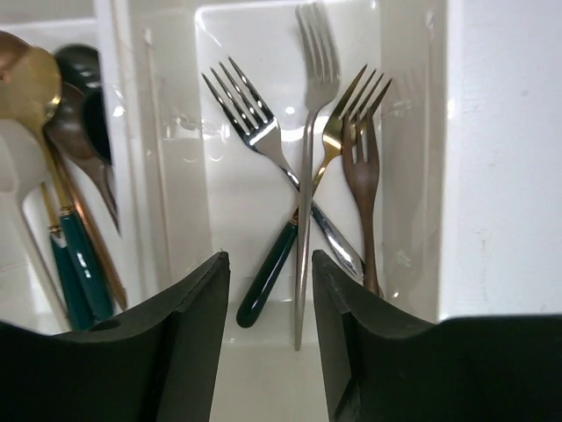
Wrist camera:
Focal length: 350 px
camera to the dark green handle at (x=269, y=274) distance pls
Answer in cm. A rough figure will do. It's roughly 24 cm from the lens.
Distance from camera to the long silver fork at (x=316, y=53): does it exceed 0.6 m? no
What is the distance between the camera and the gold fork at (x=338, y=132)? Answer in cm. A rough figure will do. Its depth is about 22 cm.
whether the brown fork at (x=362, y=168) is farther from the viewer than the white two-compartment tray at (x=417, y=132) yes
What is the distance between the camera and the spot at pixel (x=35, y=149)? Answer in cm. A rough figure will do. Somewhere near 21 cm.
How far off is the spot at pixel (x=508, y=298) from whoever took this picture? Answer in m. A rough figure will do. Estimated at 0.25 m.
